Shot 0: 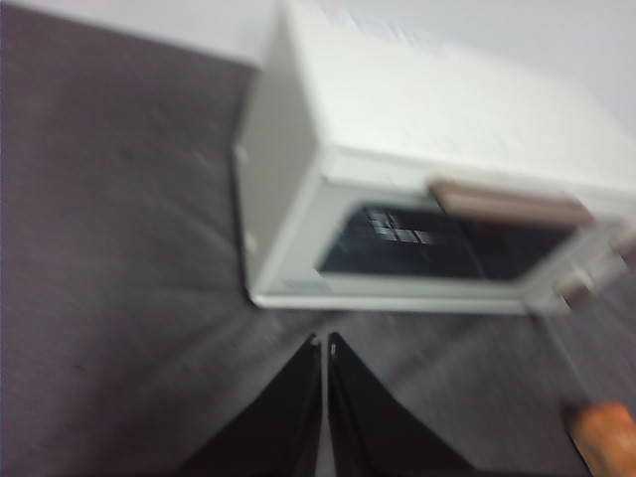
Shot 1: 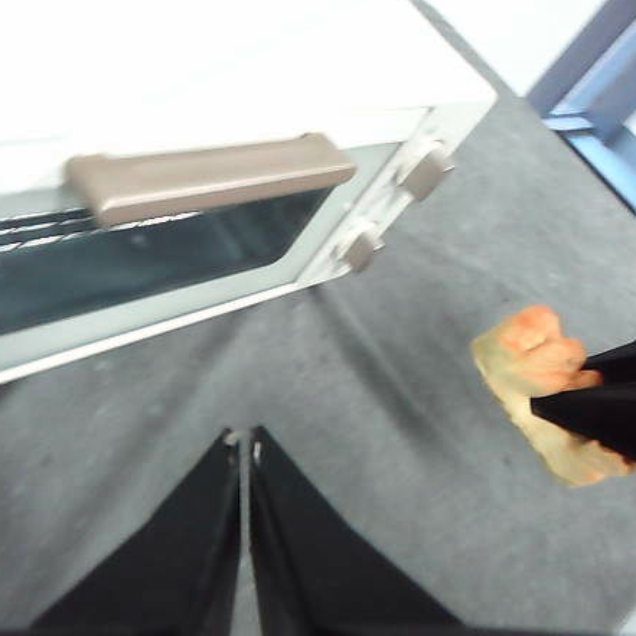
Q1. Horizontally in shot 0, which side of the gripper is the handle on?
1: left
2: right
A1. 2

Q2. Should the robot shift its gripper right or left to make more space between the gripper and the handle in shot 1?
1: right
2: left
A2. 1

